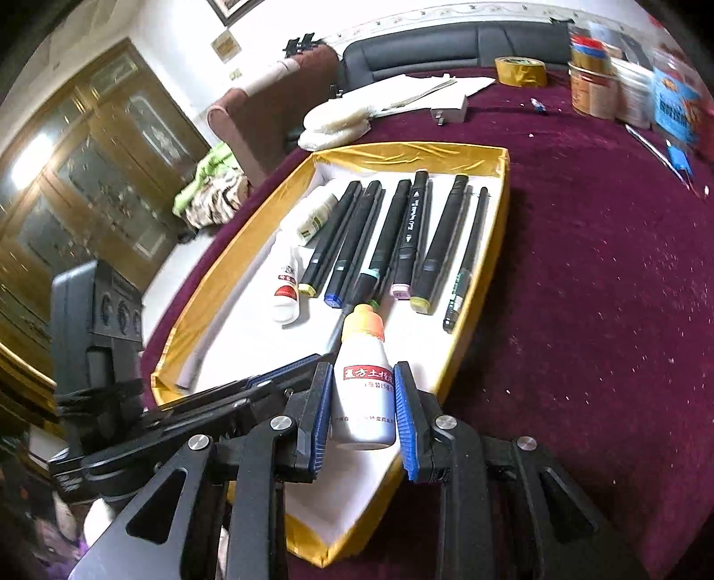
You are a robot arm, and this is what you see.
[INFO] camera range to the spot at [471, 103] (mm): 335
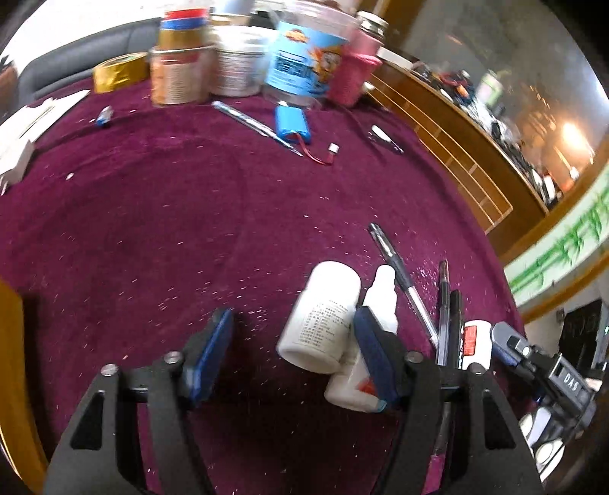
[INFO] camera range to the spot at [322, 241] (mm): 179
